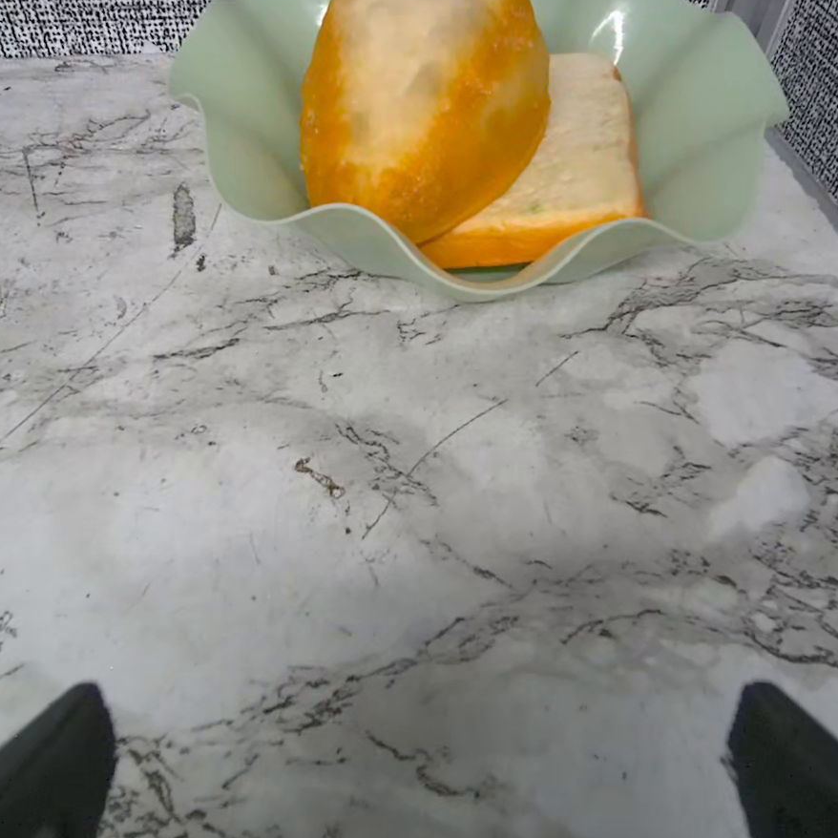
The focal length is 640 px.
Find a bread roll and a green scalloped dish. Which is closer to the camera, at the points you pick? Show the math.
Bread roll: at (425, 95), depth ≈ 20.7 cm
Green scalloped dish: at (227, 66), depth ≈ 25.8 cm
Compare the depths: 20.7 < 25.8
Answer: bread roll
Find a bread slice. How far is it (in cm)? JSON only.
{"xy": [585, 155], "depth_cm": 22.8}
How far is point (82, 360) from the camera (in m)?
0.23
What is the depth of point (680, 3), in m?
0.28
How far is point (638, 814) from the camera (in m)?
0.15
